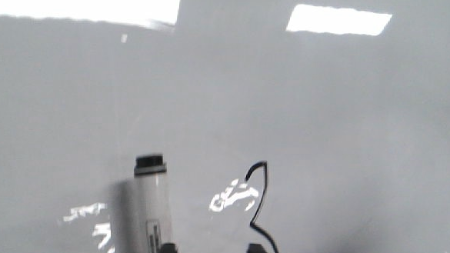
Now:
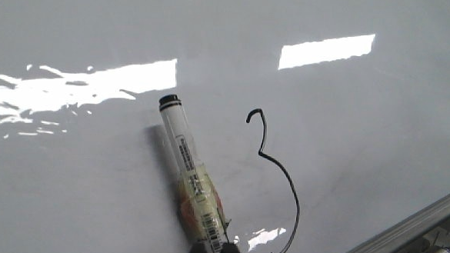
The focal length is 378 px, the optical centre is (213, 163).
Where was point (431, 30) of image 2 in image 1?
out of view
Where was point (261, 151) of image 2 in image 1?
[253, 221]
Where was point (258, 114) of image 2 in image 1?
[262, 168]
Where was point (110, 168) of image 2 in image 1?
[46, 243]
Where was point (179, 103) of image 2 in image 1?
[163, 169]
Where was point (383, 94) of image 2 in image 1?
[404, 155]
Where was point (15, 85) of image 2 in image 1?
out of view
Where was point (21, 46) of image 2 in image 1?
out of view
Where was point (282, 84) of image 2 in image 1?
[298, 135]
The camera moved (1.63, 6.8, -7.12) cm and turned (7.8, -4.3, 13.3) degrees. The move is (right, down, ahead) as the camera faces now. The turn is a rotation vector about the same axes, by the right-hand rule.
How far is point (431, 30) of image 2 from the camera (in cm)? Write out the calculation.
Same point in image 1: out of view, so can't triangulate
Estimated depth ≈ 48.4 cm
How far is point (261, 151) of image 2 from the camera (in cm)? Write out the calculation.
Same point in image 1: (253, 221)
Lens distortion: small
Without the rotation = (253, 221) rotated by (-7.8, 4.3, -13.3) degrees = (302, 261)
Disparity in y = 261 - 151 = 110 px
Pixels from centre = 261 - 163 = 98 px
Depth = (focal length * move down - pixels from centre * move ahead) / disparity = (378 * 6.8 - 98 * (-7.12)) / 110 = (2570.4 - (-697.76)) / 110 = 3268.16 / 110 = 29.7 cm
